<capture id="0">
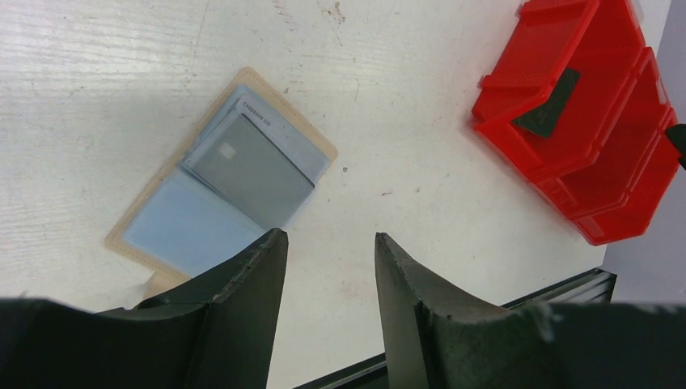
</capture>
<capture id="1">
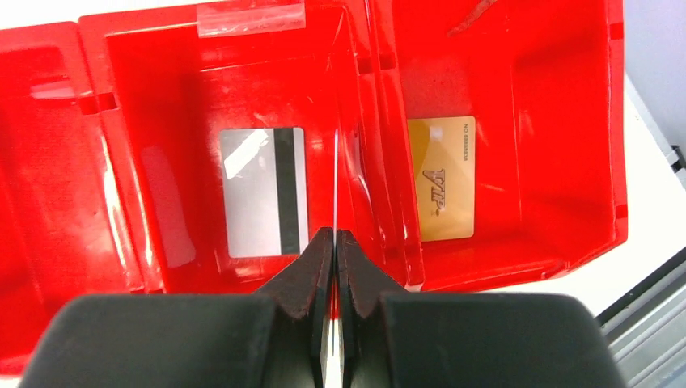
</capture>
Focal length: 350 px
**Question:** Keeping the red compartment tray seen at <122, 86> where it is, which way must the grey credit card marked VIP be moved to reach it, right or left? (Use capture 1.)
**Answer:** left

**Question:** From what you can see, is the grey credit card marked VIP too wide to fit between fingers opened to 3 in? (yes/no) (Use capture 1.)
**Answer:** no

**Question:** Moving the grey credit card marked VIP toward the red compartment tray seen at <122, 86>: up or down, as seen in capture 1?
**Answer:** up

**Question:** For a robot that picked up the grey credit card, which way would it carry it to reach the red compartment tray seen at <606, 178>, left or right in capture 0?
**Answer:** right

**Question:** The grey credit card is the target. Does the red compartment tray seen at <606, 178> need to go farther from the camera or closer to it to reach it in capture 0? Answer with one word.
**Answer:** closer

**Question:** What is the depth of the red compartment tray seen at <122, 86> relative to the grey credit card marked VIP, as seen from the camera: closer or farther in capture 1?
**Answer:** closer

